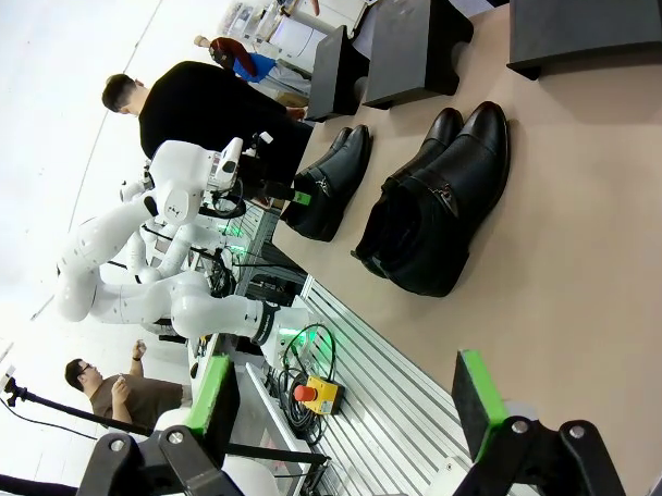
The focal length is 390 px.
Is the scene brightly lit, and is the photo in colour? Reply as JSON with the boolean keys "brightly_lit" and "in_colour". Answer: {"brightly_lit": true, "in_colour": true}
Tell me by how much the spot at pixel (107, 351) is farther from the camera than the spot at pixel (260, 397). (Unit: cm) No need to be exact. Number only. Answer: 259
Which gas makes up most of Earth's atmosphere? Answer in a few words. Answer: Nitrogen
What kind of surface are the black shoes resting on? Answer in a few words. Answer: A plain tan surface
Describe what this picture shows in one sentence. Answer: A sideways view from a robot's gripper shows black dress shoes on a tan surface beside white robot arms, with several people in the background.
